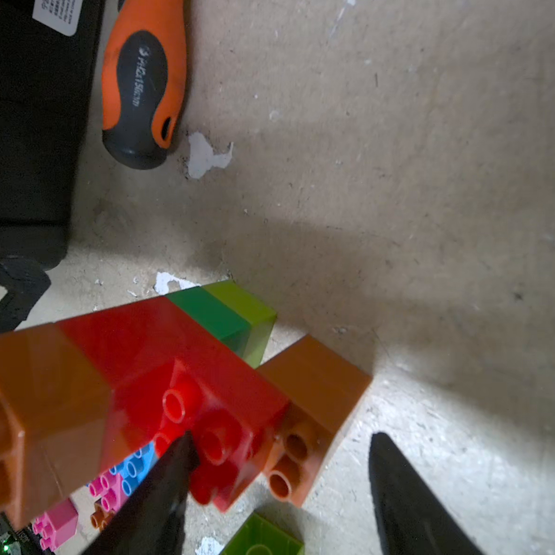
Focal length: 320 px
The orange-brown brick at (25, 421) is the target. Does the long red brick at (141, 343) need to go farther from the camera or closer to it to reach it? Answer with one word.
=> Closer
Look at the long red brick at (141, 343): is the orange-brown brick at (25, 421) to its left or its right in the photo?
=> Left
